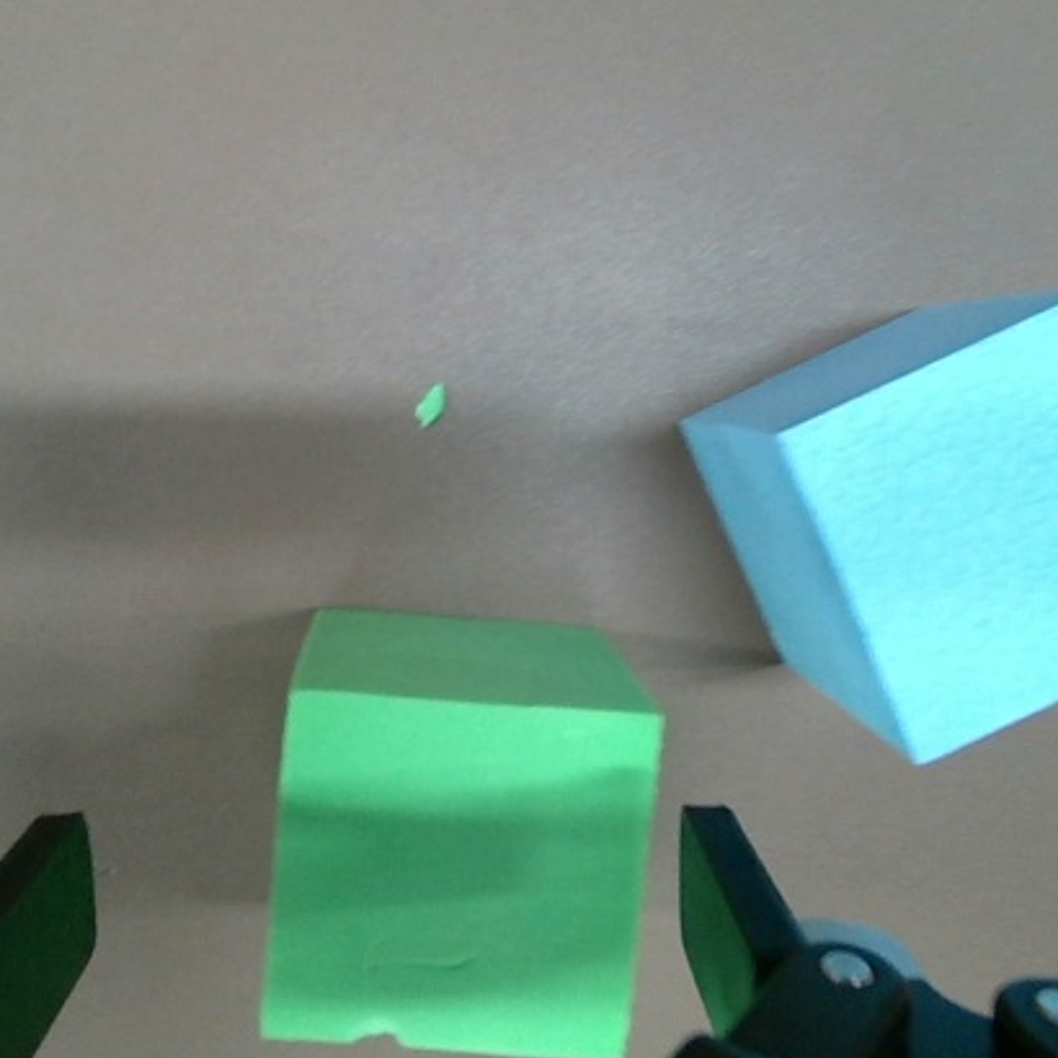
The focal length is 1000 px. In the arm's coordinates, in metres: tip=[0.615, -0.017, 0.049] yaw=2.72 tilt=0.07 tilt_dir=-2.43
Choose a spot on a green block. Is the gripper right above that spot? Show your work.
Green block: pixel (463, 863)
Where the gripper would land: (386, 829)
Gap right in the picture ≈ 0.011 m
Gap up in the picture ≈ -0.004 m
Picture right, in the arm's axes = (cos(yaw), sin(yaw)) = (cos(2.72), sin(2.72)) = (-0.912, 0.409)
Picture up, in the arm's axes = (-sin(yaw), cos(yaw)) = (-0.409, -0.912)
Move = gap right × picture right + gap up × picture up = 0.011 × (-0.912, 0.409) + (-0.004) × (-0.409, -0.912) = (-0.008, 0.008) m
Target = tip + move = (0.615, -0.017) + (-0.008, 0.008) = (0.607, -0.009) m
Length of the move = √((-0.008)² + 0.008²) = 0.011 m
Lined up (within 0.02 m)? 0.011 < 0.02, so yes
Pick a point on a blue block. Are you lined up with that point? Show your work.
Blue block: pixel (966, 517)
Where the gripper would land: (386, 829)
Gap right in the picture ≈ 0.093 m
Gap up in the picture ≈ 0.050 m
Picture right, in the arm's axes = (cos(yaw), sin(yaw)) = (cos(2.72), sin(2.72)) = (-0.912, 0.409)
Picture up, in the arm's axes = (-sin(yaw), cos(yaw)) = (-0.409, -0.912)
Move = gap right × picture right + gap up × picture up = 0.093 × (-0.912, 0.409) + 0.050 × (-0.409, -0.912) = (-0.105, -0.008) m
Target = tip + move = (0.615, -0.017) + (-0.105, -0.008) = (0.510, -0.025) m
Length of the move = √((-0.105)² + (-0.008)²) = 0.105 m
Lined up (within 0.02 m)? 0.105 ≥ 0.02, so no
